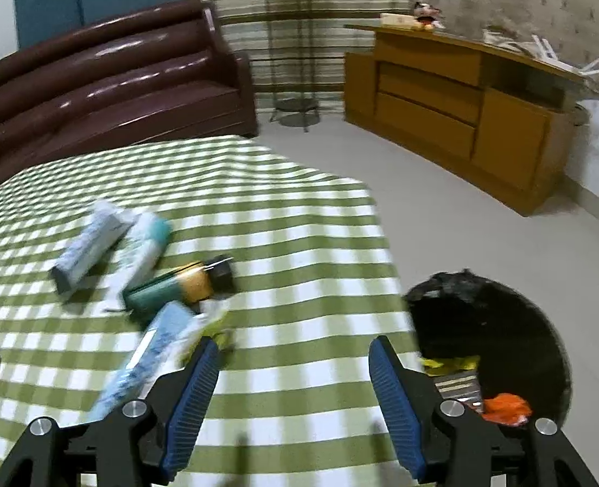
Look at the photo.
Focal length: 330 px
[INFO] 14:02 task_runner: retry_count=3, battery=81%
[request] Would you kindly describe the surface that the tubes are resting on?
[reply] They are resting on a green and white checkered cloth.
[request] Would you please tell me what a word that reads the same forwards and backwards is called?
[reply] Such a word is called a palindrome.
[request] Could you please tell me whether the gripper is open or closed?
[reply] The gripper is open, with a wide gap between its two fingers.
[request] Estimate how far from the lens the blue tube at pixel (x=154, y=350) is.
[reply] 15.8 cm.
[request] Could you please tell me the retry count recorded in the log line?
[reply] The retry count is 3.
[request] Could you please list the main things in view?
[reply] In view are several tube-like items on a checkered cloth, a black-lined bin with some items in it, a dark reddish-brown sofa, a wooden cabinet and two gripper fingers.
